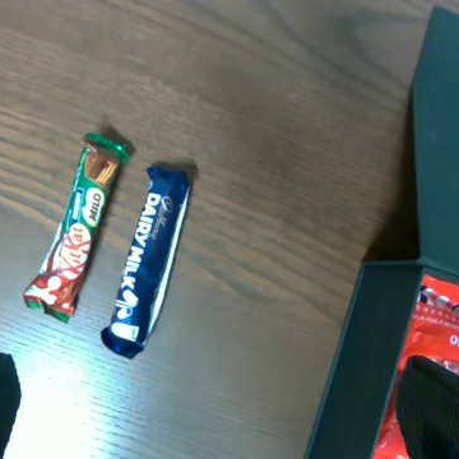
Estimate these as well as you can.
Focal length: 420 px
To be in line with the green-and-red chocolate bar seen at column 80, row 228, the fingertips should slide 9.0 cm left.
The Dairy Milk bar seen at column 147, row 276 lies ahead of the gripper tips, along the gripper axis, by 18.9 cm.
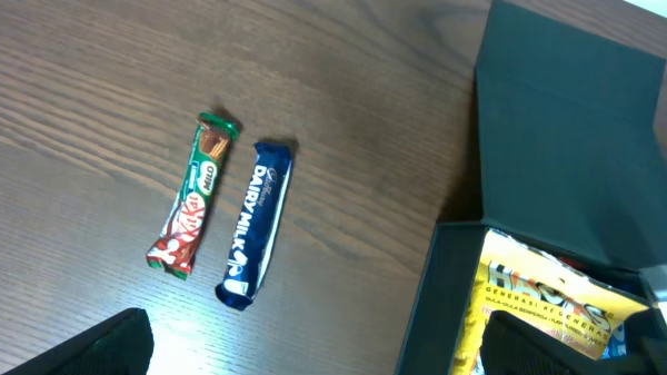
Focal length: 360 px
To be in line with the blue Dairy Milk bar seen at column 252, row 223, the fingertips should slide 5.1 cm left.
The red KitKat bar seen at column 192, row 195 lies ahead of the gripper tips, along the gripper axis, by 19.9 cm.
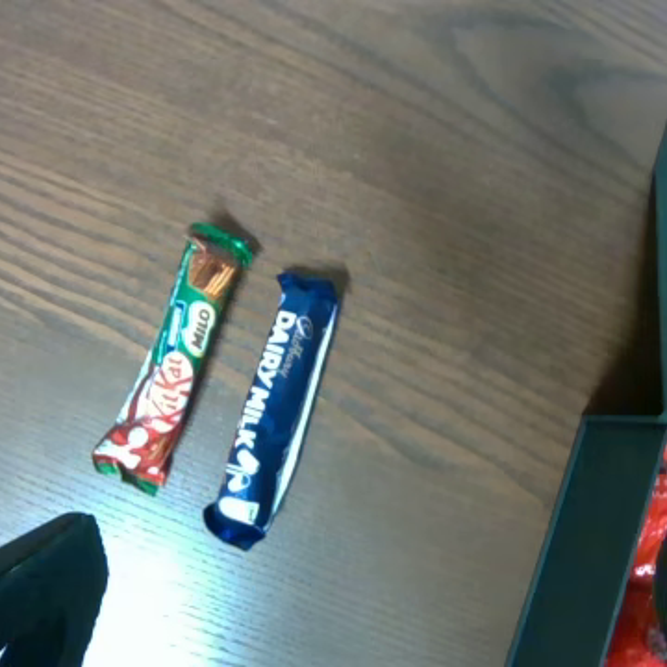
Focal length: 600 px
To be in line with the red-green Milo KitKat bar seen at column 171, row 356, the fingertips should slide 10.3 cm left.
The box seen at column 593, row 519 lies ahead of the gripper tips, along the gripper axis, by 16.1 cm.
